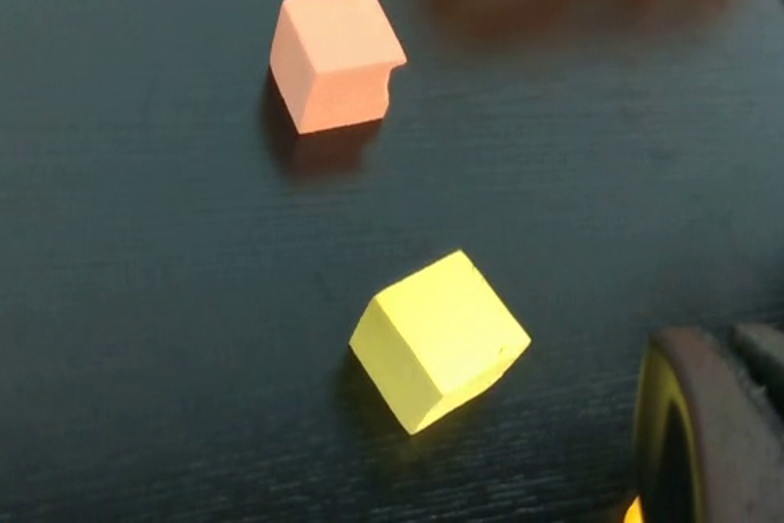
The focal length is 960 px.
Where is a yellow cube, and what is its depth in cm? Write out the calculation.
Position in the image: (437, 338)
Edges: (372, 381), (498, 297)
Apparent size = √((498 − 372)² + (381 − 297)²) = 151 px
Actual size ≈ 4.9 cm
Depth = focal length × actual size / apparent size = 960 × 4.9 / 151 = 31.2 cm
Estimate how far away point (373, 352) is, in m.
0.310
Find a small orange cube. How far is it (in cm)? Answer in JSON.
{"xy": [338, 50], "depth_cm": 35.4}
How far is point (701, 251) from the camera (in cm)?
37.9
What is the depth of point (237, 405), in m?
0.305
